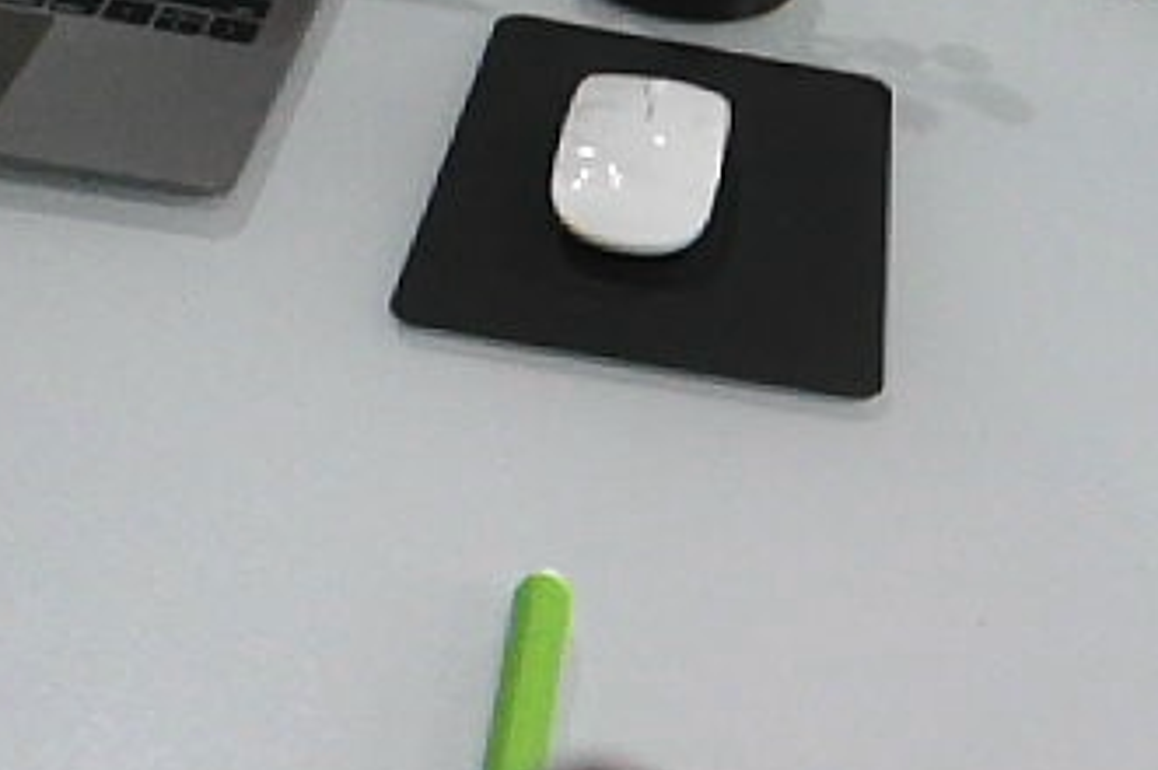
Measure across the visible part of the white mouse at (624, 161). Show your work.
Actual size ≈ 5.8 cm
Edges: (556, 146), (717, 182)
Apparent size = √((717 − 556)² + (182 − 146)²) = 165 px
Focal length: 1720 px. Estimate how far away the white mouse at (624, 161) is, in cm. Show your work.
Depth = focal length × actual size ÷ apparent size = 1720 × 5.8 ÷ 165 = 60.5 cm
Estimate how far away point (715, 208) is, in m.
0.627
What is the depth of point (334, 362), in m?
0.539
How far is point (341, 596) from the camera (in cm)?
47.2
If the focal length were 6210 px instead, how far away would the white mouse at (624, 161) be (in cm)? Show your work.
Depth = focal length × actual size ÷ apparent size = 6210 × 5.8 ÷ 165 = 218.3 cm
